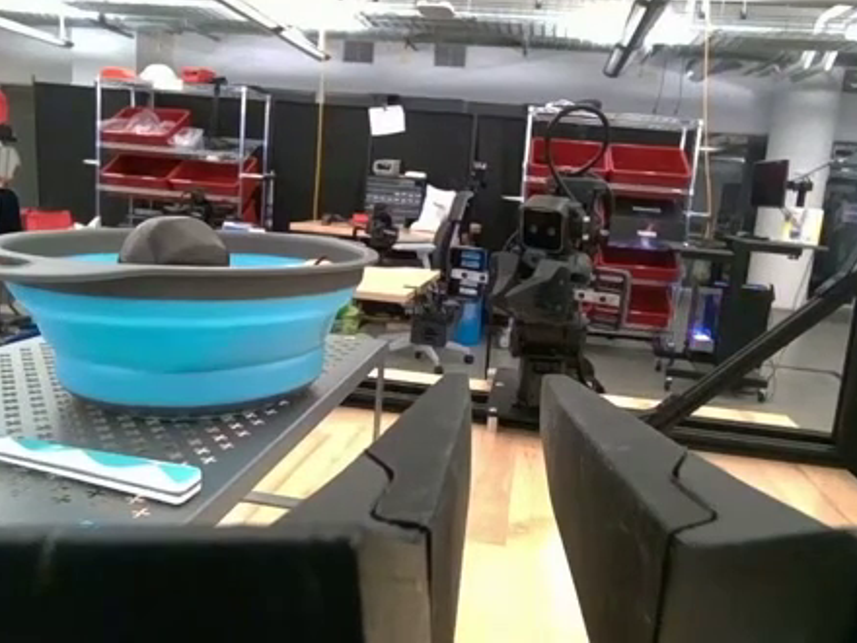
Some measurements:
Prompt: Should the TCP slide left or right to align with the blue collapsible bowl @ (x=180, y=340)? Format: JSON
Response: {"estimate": "left"}

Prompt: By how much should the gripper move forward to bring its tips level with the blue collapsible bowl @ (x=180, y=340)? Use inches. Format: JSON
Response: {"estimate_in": 6.3}

